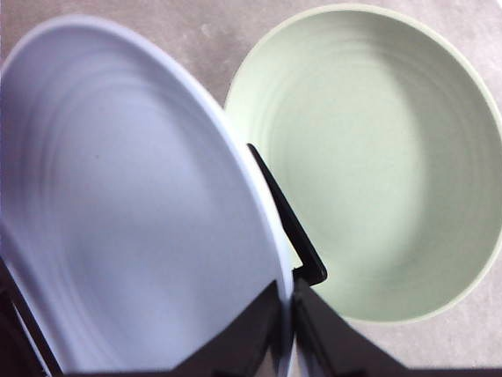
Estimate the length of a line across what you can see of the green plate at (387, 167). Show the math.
Physical span ≈ 14.4 cm
Opposite edges: (290, 202), (492, 101)
Span in the image = √((492 - 290)² + (202 - 101)²) = 226 px
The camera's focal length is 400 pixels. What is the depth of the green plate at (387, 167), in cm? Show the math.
Depth = focal length · physical span / span in the image = 400 · 14.4 / 226 = 25.5 cm
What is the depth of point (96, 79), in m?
0.155
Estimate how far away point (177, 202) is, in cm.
15.7
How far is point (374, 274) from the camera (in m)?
0.268
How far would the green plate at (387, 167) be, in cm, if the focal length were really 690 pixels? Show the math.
Depth = focal length · physical span / span in the image = 690 · 14.4 / 226 = 44.0 cm
